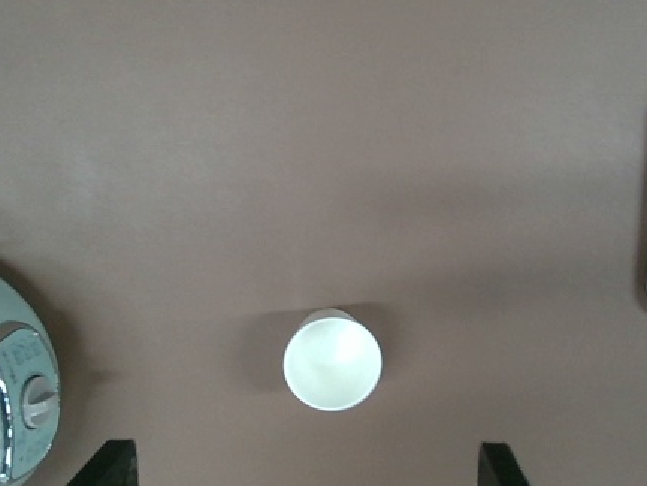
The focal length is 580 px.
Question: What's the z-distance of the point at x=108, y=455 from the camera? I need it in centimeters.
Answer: 14.3 cm

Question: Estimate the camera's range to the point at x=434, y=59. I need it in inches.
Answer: 20.4 in

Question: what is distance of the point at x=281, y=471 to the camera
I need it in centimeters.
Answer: 55.3 cm

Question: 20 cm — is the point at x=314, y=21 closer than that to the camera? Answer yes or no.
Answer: No

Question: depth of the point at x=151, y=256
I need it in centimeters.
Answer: 52.9 cm

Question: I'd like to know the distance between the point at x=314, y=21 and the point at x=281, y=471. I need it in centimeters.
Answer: 41.8 cm

